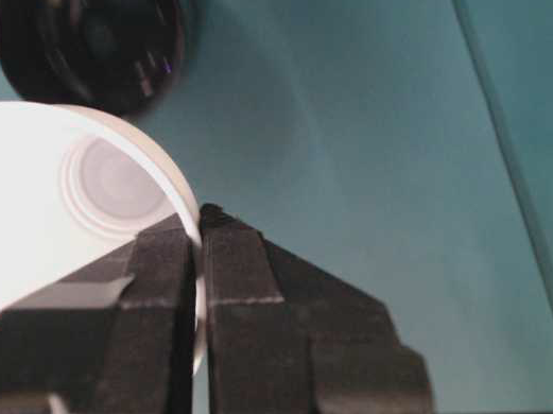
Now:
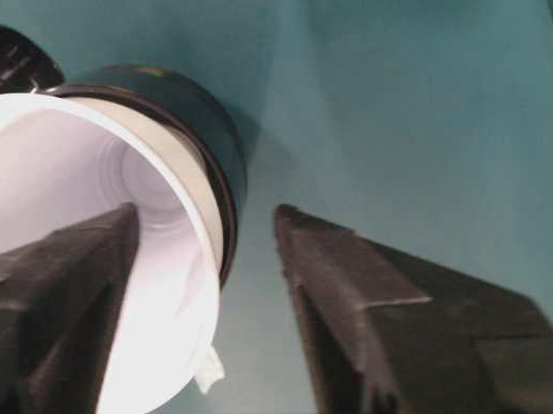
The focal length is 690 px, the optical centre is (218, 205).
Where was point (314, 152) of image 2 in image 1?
[250, 23]
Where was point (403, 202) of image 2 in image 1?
[318, 61]
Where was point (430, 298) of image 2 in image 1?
on the gripper
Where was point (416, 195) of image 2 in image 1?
[327, 56]
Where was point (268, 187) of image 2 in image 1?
[216, 52]
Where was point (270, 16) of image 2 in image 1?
out of view
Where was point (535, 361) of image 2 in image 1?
on the gripper
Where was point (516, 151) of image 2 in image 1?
[399, 18]
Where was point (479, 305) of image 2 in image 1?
on the gripper
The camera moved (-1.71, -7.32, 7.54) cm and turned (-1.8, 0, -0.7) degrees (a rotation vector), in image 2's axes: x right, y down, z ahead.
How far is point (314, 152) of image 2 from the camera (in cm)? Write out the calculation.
In image 1: (250, 23)
Lens distortion: small
With the camera's turn undone = (250, 23) rotated by (1.8, 0, 0.7) degrees = (253, 0)
Shift in y = 0 - 152 = -152 px
Pixels from centre = 0 - 205 = -205 px
Depth = (focal length × move down - pixels from centre × move ahead) / shift = (690 × (-7.32) - (-205) × 7.54) / (-152) = (-5050.8 - (-1545.7)) / (-152) = -3505.1 / (-152) = 23.1 cm
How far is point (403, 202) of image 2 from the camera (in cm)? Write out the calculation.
In image 1: (318, 61)
Lens distortion: small
With the camera's turn undone = (318, 61) rotated by (1.8, 0, 0.7) degrees = (321, 39)
Shift in y = 39 - 202 = -163 px
Pixels from centre = 39 - 205 = -166 px
Depth = (focal length × move down - pixels from centre × move ahead) / shift = (690 × (-7.32) - (-166) × 7.54) / (-163) = (-5050.8 - (-1251.64)) / (-163) = -3799.16 / (-163) = 23.3 cm
